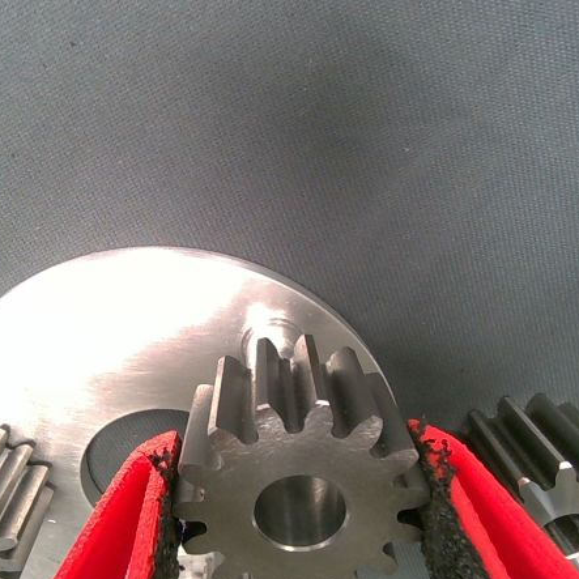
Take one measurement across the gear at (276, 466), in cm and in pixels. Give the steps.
Real size ~ 3.9 cm
Edge pixels: (181, 457), (423, 481)
Size in the image = sqrt((423 - 181)**2 + (481 - 457)**2) = 243 px
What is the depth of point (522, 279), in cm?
13.4
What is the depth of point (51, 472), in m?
0.143
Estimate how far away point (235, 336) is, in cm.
12.9
